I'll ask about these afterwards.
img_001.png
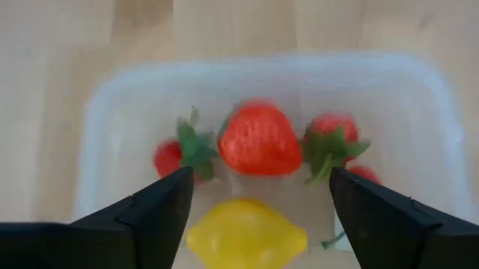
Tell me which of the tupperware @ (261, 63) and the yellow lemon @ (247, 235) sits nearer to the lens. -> yellow lemon
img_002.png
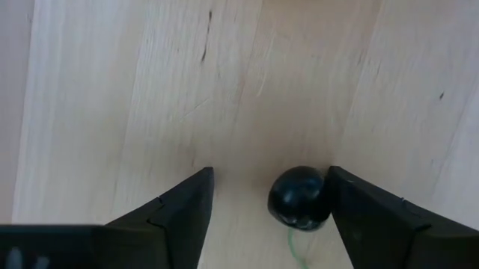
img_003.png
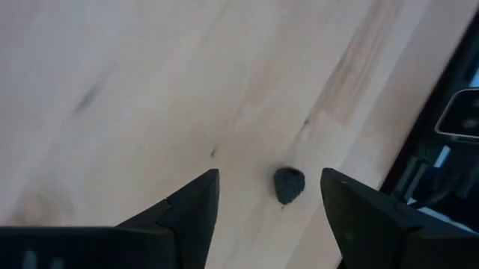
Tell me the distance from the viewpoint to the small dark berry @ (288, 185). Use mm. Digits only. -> 181
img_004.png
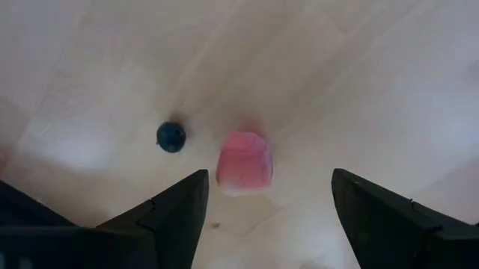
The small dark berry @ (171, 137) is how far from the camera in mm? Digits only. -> 117
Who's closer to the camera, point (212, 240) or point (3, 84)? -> point (3, 84)
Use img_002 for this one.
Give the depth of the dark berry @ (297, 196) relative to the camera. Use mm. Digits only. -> 90
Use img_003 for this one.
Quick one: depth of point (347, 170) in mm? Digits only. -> 200
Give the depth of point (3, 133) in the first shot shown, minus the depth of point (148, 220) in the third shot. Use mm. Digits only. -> 115
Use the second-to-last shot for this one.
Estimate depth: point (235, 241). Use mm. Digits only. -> 180
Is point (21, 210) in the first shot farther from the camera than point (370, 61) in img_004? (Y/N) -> Y
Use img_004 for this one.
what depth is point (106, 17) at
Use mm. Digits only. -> 107
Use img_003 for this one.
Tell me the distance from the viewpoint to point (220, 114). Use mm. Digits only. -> 172
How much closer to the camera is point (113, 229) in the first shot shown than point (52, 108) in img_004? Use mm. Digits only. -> 69
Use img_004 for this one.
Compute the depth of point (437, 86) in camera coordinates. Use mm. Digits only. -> 112
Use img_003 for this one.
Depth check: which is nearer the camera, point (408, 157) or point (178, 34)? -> point (178, 34)
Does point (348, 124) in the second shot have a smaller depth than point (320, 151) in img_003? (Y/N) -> Y
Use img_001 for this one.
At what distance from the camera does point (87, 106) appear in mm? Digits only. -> 175
